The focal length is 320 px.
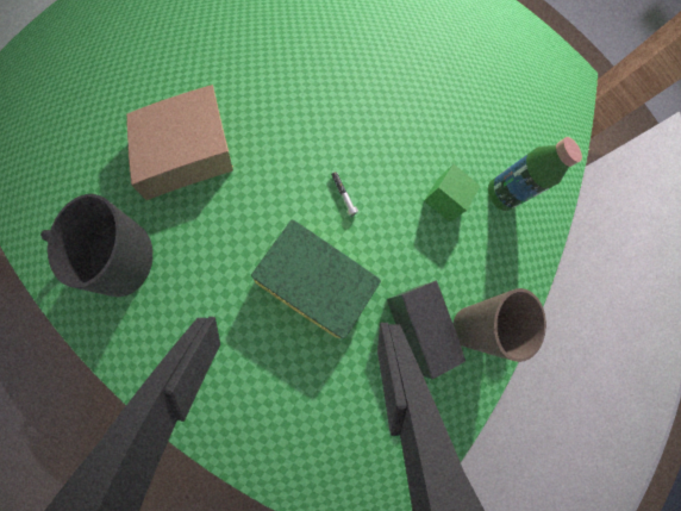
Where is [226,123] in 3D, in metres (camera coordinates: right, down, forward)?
(-0.138, -0.161, 0.351)

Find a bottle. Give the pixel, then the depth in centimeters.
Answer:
(533, 174), 30.9 centimeters

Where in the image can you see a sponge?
(316, 279)

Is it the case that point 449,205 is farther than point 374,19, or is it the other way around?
point 374,19

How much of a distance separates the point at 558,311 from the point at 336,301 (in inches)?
25.32

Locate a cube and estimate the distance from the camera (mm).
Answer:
[453,193], 335 mm

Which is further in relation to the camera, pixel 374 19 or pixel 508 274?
pixel 374 19

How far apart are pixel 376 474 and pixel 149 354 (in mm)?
276

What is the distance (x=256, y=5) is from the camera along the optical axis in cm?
40.7

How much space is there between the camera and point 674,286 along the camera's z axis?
1.134ft

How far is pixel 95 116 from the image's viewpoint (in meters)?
0.321

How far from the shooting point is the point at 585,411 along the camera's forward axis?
398 mm

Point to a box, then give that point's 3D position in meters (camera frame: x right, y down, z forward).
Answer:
(176, 143), at (-0.169, -0.117, 0.289)

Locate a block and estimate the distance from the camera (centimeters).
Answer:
[428,329], 29.1 centimeters

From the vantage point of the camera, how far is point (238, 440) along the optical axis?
10.99 inches

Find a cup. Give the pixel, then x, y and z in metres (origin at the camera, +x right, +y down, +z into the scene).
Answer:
[512, 325], at (0.186, 0.075, 0.307)

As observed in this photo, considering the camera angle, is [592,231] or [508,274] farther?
[592,231]

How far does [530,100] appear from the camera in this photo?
46.8cm

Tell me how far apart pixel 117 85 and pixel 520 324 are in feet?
1.971

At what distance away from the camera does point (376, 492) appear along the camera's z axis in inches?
11.38

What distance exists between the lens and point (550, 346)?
0.597 meters

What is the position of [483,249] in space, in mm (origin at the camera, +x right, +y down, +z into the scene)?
(180, -8, 376)

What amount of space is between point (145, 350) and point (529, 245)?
0.490 metres
